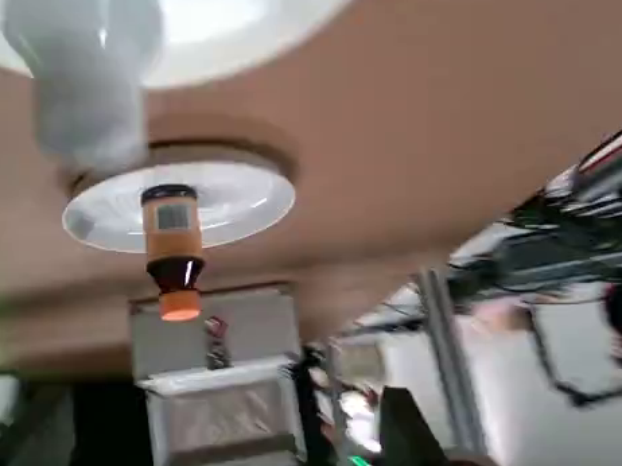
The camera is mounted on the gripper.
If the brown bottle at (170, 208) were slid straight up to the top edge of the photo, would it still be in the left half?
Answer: yes
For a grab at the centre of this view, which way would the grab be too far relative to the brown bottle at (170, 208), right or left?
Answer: right
